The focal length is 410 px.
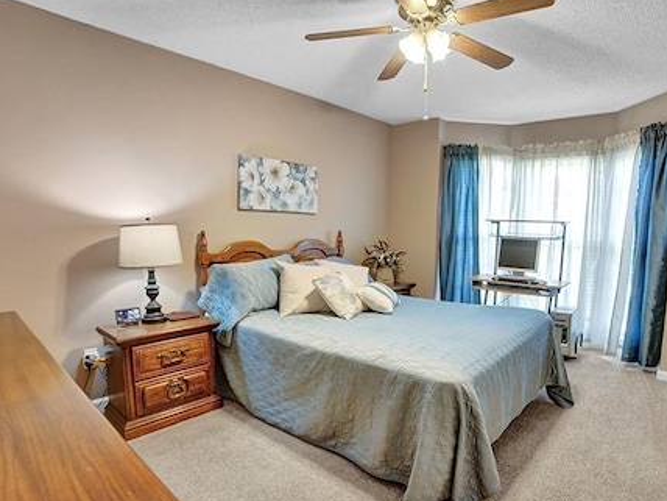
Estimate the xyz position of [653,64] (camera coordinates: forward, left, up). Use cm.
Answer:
(294, -229, 132)

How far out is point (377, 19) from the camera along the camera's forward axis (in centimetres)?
246

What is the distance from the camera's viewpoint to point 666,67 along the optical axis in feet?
9.77

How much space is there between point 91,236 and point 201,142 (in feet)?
3.43

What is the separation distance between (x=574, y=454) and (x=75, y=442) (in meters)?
2.47

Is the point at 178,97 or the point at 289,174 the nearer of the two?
the point at 178,97

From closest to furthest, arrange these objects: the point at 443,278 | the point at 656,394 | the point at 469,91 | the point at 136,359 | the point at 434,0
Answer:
the point at 434,0, the point at 136,359, the point at 656,394, the point at 469,91, the point at 443,278

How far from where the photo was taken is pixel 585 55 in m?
2.82

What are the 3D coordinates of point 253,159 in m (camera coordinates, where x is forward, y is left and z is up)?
(3.52, 0.67, 0.75)

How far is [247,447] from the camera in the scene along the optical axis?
2.33 metres

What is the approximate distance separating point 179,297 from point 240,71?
1.84 m

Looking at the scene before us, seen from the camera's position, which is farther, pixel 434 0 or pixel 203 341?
pixel 203 341

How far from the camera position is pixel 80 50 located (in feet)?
8.67

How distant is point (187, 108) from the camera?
3.14 meters

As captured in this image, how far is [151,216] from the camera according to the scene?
2.99 metres

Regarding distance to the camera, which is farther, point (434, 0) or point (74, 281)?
point (74, 281)

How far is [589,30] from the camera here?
2475mm

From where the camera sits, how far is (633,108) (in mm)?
3911

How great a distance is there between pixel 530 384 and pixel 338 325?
1268 millimetres

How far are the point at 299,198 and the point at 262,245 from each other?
1.97 ft

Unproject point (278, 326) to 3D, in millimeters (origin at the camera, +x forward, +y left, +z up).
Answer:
(2655, 353, -496)

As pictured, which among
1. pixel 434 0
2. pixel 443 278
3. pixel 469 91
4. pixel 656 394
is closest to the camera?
pixel 434 0

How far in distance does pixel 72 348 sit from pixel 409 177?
145 inches
